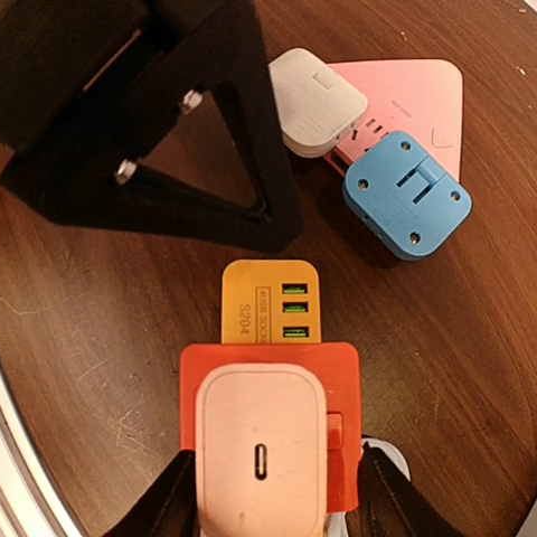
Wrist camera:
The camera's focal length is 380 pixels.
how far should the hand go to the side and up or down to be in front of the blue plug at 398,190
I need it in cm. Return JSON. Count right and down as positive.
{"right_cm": 6.5, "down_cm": -4.6}
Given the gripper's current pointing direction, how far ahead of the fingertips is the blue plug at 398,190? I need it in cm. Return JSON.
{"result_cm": 13.3}
